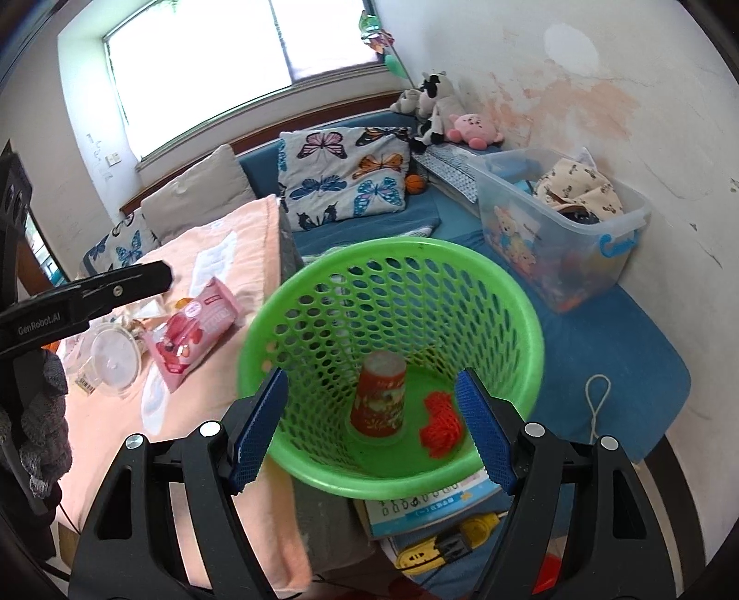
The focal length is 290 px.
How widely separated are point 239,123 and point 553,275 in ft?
6.703

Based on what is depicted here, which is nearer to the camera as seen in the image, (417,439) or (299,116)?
(417,439)

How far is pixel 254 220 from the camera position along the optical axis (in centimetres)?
51.2

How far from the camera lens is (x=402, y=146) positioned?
1134 millimetres

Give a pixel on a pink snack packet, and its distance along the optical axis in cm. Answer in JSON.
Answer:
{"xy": [194, 330], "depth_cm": 25.6}

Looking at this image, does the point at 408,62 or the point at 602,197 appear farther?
the point at 408,62

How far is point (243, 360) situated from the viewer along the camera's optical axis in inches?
9.40

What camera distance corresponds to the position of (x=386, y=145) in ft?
3.664

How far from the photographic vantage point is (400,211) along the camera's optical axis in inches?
41.53

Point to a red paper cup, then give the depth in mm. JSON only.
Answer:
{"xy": [379, 399], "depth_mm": 340}

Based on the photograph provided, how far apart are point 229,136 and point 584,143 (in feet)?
6.686

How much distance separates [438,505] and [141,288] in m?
0.402

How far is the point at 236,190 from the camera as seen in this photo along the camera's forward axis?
3.692ft

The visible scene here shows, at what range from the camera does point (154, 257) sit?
55.8 centimetres

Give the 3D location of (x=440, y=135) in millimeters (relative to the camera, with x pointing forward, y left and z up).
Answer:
(1003, -278, 658)

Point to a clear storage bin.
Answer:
(563, 235)

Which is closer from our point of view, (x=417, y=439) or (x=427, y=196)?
(x=417, y=439)

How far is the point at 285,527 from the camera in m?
0.147

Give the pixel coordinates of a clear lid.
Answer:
(113, 357)

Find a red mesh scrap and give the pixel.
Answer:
(441, 422)

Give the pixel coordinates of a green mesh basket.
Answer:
[531,323]

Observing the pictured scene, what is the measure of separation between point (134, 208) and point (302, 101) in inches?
53.44

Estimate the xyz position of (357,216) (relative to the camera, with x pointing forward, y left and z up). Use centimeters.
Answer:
(108.5, 5.8, 31.7)
